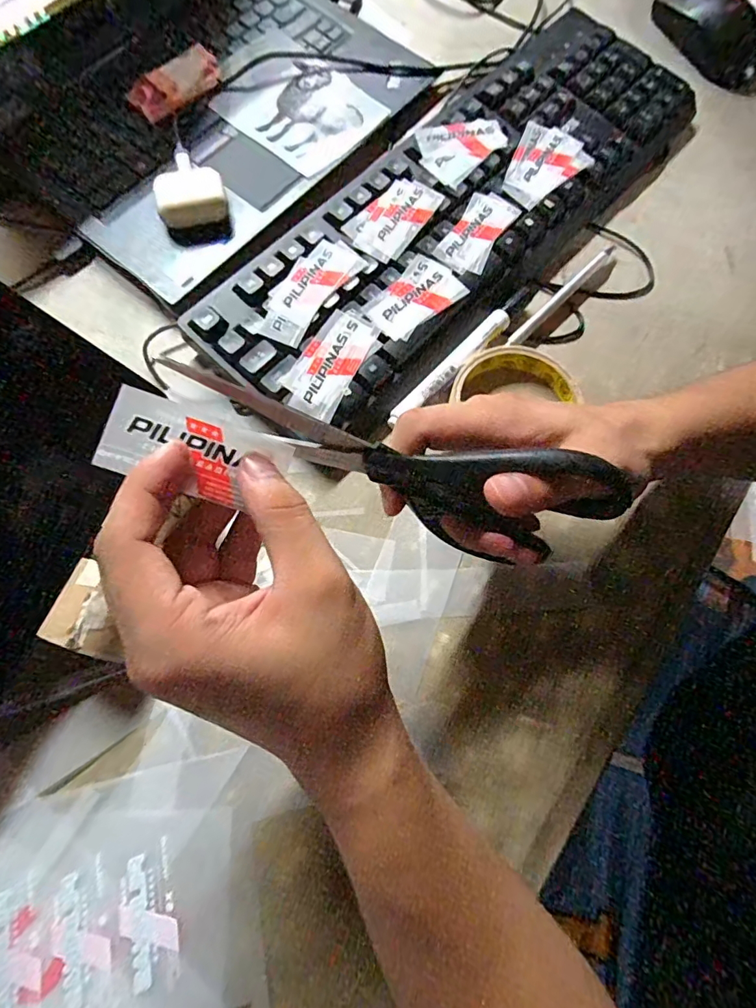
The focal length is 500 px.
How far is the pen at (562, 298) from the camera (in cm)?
37.7
